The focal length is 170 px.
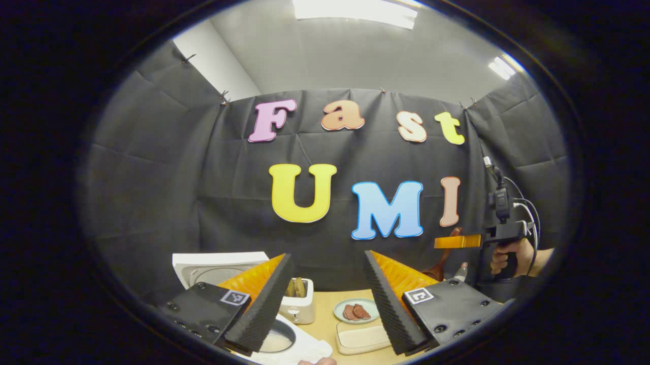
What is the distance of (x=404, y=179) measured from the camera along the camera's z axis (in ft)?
1.913

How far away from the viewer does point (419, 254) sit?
55.1cm

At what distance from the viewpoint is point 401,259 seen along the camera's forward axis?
55.0cm

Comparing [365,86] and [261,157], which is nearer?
[261,157]

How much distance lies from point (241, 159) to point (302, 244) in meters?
0.460

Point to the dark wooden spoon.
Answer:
[441,266]

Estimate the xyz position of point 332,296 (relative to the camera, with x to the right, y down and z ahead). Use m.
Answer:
(0.029, 0.543, 0.540)

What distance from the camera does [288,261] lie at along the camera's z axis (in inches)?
5.03

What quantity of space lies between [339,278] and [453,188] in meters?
0.661

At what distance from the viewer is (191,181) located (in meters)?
0.540

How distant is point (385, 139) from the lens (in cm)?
60.3

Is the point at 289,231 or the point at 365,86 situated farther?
the point at 365,86

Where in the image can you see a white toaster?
[299,304]

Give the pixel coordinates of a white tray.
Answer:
[363, 339]

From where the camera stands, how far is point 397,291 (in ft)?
0.232

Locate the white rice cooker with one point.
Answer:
(203, 266)

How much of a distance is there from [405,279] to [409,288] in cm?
1.2

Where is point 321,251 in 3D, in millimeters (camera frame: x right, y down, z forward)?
(-16, 282, 560)

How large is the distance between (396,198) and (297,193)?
1.220ft

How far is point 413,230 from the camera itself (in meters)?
0.555

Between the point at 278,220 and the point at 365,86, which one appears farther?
the point at 365,86
